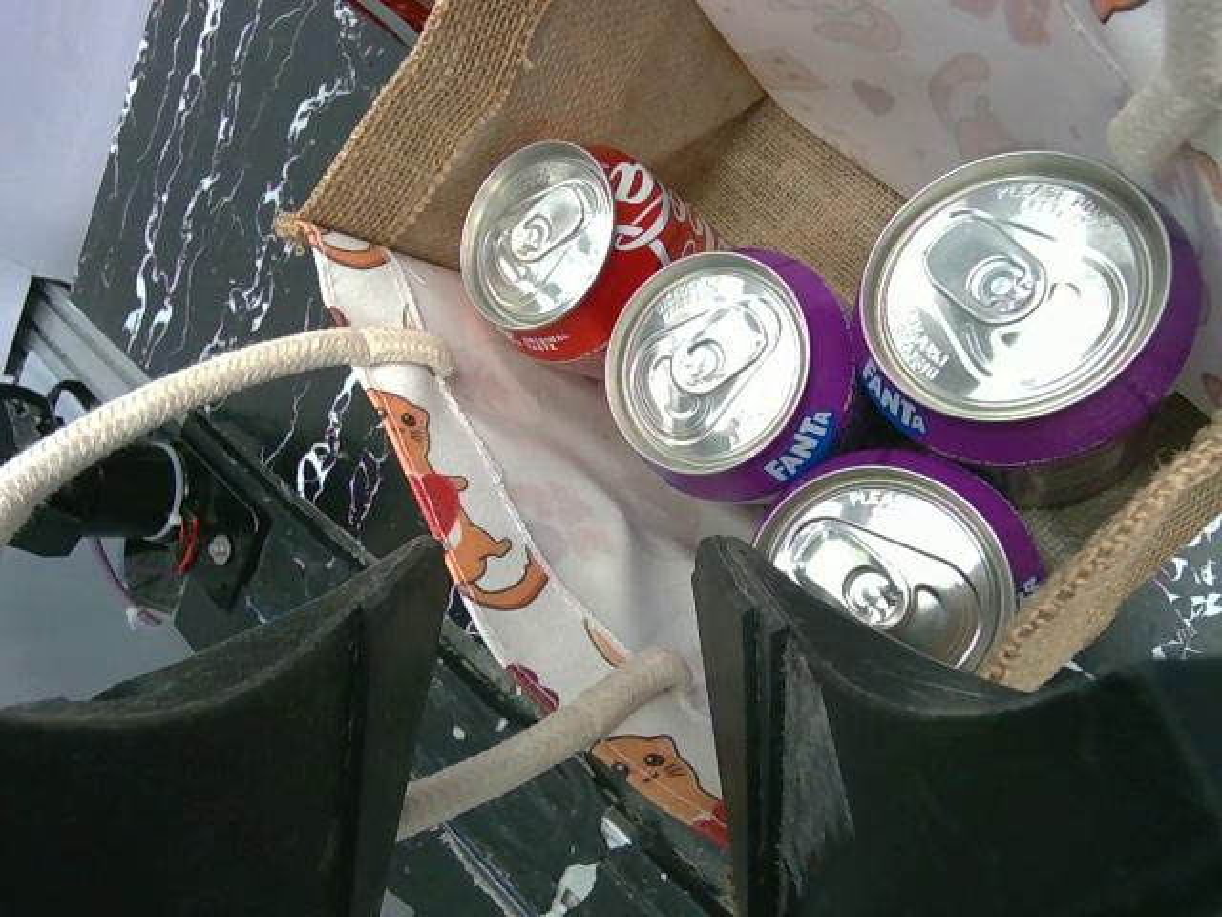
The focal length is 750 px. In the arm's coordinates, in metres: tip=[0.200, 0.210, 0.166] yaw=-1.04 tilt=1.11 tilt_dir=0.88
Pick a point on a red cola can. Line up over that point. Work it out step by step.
Red cola can: pixel (569, 224)
Going straight down, the gripper lands at: (816, 553)
Gap right in the picture ≈ -0.027 m
Gap up in the picture ≈ 0.089 m
Picture right, in the arm's axes = (cos(yaw), sin(yaw)) = (cos(-1.04), sin(-1.04)) = (0.506, -0.862)
Picture up, in the arm's axes = (-sin(yaw), cos(yaw)) = (0.862, 0.506)
Move = gap right × picture right + gap up × picture up = -0.027 × (0.506, -0.862) + 0.089 × (0.862, 0.506) = (0.063, 0.068) m
New position = tip + move = (0.200, 0.210) + (0.063, 0.068) = (0.263, 0.278) m
Length of the move = √(0.063² + 0.068²) = 0.093 m
Lined up before the move (within 0.02 m)? 0.093 ≥ 0.02, so no
